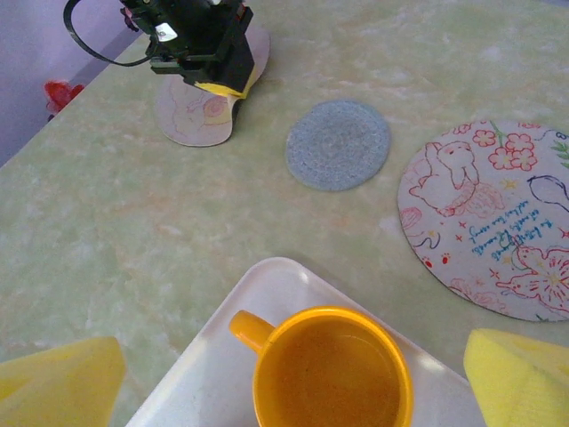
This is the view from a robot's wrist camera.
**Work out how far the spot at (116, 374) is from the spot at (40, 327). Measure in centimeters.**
33.9 centimeters

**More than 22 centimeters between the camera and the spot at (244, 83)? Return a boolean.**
True

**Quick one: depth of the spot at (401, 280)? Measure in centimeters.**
28.3 centimeters

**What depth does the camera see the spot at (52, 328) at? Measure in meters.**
0.346 meters

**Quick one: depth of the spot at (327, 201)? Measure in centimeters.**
33.0 centimeters

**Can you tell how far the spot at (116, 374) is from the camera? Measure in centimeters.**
9.1 centimeters

